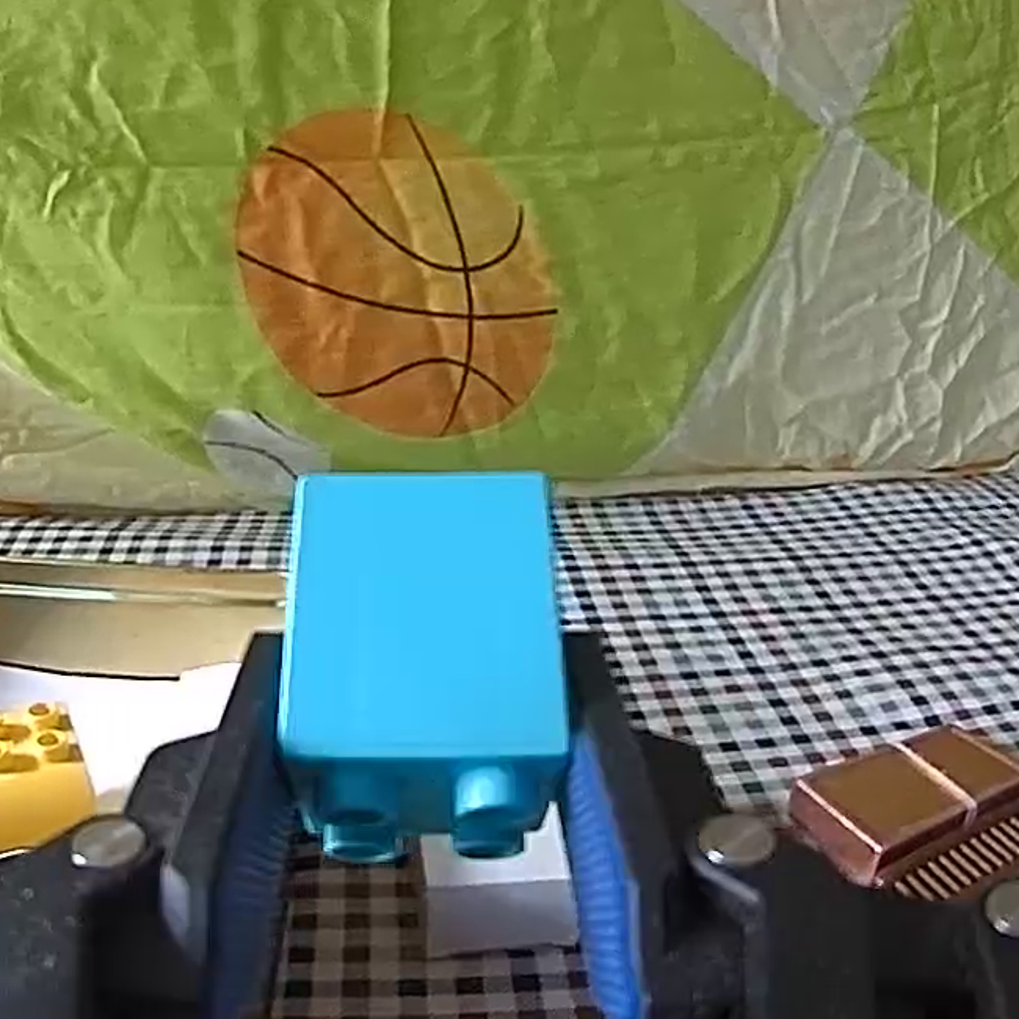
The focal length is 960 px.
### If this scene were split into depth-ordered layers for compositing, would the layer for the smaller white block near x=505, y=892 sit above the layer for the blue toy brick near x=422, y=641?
No.

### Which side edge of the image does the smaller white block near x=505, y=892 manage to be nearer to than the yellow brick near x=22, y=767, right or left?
Right.

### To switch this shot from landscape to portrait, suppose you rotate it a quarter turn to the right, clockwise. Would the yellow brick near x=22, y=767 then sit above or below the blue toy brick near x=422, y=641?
Above.

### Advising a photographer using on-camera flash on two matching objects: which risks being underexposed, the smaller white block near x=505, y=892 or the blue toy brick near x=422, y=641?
The smaller white block.

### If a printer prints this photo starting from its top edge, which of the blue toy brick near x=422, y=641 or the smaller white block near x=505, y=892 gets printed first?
The blue toy brick.

